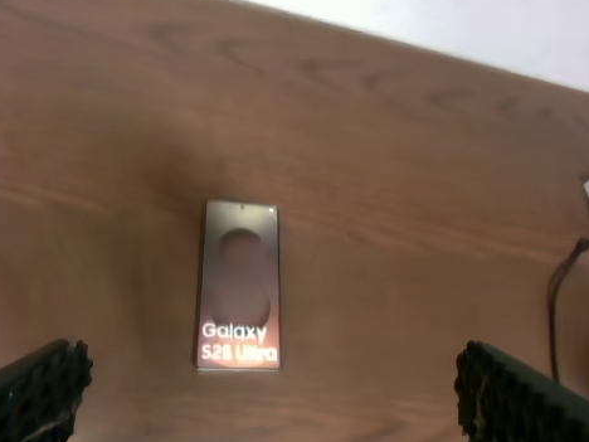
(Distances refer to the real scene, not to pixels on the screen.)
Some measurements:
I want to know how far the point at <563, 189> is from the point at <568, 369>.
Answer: 27.5 centimetres
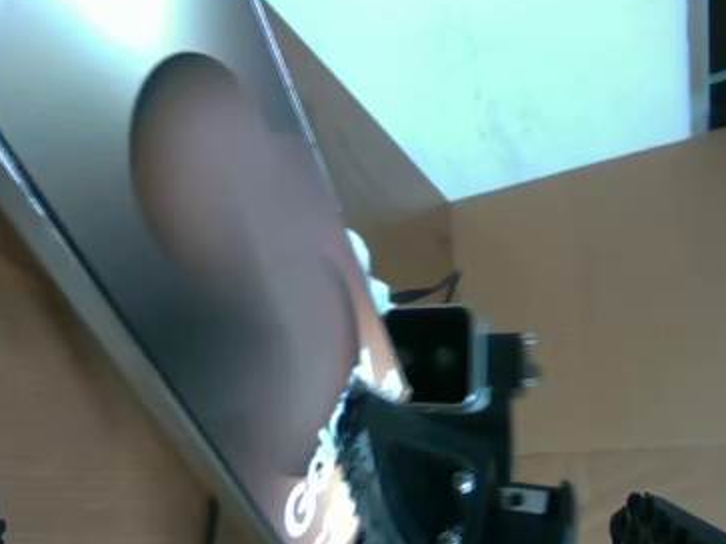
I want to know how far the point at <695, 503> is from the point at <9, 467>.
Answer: 83.8 centimetres
